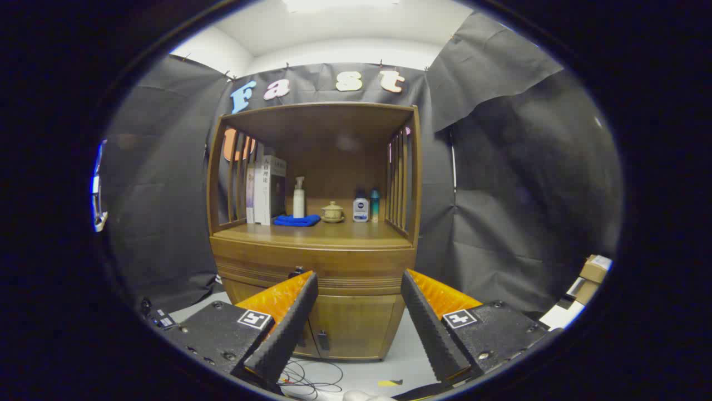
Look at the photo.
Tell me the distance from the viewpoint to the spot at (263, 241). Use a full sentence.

The camera sees the spot at (263, 241) at a depth of 38.7 cm.

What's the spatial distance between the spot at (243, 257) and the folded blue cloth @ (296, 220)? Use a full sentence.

The distance of the spot at (243, 257) from the folded blue cloth @ (296, 220) is about 24.7 cm.

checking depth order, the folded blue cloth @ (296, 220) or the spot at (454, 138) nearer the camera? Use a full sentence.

Of the folded blue cloth @ (296, 220) and the spot at (454, 138), the shallower in depth is the folded blue cloth @ (296, 220).

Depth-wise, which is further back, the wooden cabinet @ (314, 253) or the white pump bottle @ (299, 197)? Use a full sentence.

Measured from the camera, the farther of the wooden cabinet @ (314, 253) and the white pump bottle @ (299, 197) is the white pump bottle.

